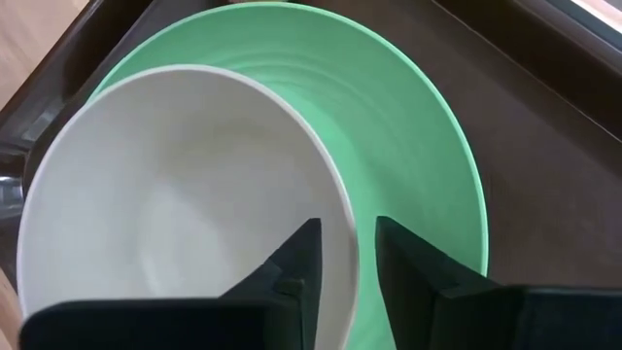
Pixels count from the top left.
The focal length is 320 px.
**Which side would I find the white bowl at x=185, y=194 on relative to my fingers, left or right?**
left

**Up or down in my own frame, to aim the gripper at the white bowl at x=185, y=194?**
down

